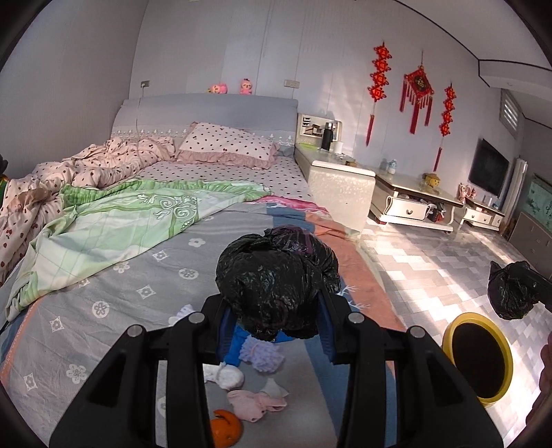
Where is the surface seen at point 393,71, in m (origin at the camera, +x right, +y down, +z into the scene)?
(1.412, -1.846, 1.766)

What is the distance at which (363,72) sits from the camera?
1.815 metres

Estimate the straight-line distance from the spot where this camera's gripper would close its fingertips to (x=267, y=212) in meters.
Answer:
0.620

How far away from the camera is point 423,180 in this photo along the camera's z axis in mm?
2440

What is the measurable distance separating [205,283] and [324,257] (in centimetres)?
38.6

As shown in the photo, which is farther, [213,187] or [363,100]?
[363,100]

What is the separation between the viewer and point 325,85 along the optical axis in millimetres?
1913

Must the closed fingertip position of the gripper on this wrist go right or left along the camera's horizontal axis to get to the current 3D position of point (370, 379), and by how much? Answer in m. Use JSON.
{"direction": "right", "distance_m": 0.027}

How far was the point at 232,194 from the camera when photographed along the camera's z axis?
2.879ft

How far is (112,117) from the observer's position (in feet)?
5.237

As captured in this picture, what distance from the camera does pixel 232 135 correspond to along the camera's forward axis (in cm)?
159.8

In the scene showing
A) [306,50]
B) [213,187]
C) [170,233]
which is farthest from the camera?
[306,50]

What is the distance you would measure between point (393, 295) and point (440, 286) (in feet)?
1.741

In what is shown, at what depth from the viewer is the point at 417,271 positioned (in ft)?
4.488

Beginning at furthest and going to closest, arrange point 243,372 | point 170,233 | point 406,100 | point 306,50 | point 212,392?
point 406,100 > point 306,50 > point 170,233 > point 243,372 > point 212,392

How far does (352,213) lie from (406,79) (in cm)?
210.2

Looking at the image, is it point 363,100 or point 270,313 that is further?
point 363,100

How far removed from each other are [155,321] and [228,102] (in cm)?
201.6

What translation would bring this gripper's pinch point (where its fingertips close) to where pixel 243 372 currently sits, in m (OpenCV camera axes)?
(-0.052, 0.198, 0.139)

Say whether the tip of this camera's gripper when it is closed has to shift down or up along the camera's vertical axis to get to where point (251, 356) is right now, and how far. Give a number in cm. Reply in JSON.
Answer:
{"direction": "down", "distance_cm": 16.6}

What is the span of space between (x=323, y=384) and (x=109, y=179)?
1.317m

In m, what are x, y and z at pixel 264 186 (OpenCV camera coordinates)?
(-0.067, -0.209, 1.169)

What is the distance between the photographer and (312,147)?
1786mm

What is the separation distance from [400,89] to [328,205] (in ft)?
6.614

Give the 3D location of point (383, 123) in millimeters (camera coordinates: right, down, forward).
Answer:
(1284, -1213, 2116)

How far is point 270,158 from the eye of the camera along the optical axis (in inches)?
60.97

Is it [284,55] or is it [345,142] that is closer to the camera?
[284,55]
